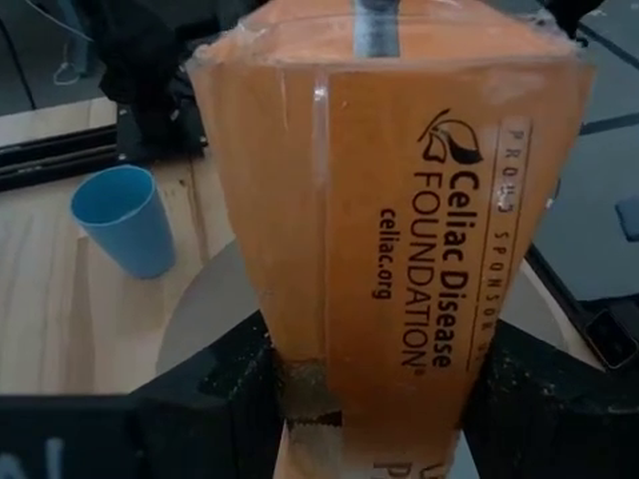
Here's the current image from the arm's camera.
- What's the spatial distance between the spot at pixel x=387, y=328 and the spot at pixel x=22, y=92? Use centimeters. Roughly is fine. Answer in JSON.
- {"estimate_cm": 282}
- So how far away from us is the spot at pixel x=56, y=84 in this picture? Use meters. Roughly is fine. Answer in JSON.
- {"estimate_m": 2.33}
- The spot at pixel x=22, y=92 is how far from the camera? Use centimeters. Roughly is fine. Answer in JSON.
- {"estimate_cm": 229}
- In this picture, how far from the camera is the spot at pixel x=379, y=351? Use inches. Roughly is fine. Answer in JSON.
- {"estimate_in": 3}
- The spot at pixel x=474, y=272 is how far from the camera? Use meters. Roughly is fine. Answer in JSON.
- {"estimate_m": 0.07}
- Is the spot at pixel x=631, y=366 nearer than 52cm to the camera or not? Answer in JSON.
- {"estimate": true}
